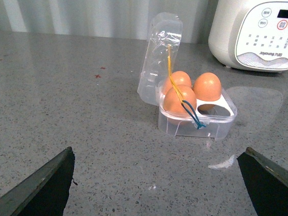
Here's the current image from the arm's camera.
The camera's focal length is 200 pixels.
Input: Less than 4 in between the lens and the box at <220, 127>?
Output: No.
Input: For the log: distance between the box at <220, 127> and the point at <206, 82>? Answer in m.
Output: That's roughly 0.068 m.
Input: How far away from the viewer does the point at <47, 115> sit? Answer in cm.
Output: About 28.7 cm.
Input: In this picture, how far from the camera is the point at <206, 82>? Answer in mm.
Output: I'd say 293 mm.
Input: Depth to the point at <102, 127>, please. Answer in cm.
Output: Somewhere near 27.1 cm.
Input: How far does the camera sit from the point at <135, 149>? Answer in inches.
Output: Approximately 9.5 in.
